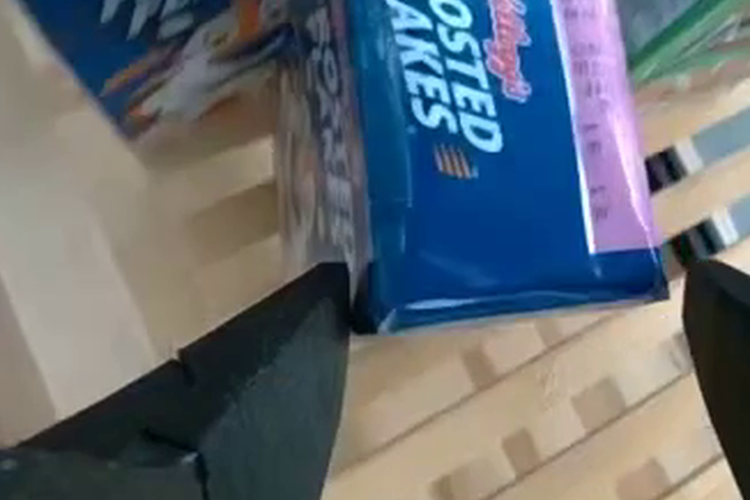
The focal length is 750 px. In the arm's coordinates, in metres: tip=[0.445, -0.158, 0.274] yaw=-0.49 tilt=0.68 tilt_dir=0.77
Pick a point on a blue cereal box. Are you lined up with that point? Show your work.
Blue cereal box: at (465, 171)
Spot straight below the gripper: (529, 288)
Error right in the picture ≈ -0.012 m
Error up in the picture ≈ 0.015 m
Picture right, in the arm's axes = (cos(yaw), sin(yaw)) = (cos(-0.49), sin(-0.49)) = (0.882, -0.471)
Picture up, in the arm's axes = (-sin(yaw), cos(yaw)) = (0.471, 0.882)
Move = error right * picture right + error up * picture up = -0.012 * (0.882, -0.471) + 0.015 * (0.471, 0.882) = (-0.004, 0.019) m
New position = tip + move = (0.445, -0.158) + (-0.004, 0.019) = (0.441, -0.139) m
Distance to move = sqrt((-0.004)^2 + 0.019^2) = 0.019 m
Lined up (within 0.02 m)? 0.019 < 0.02, so yes
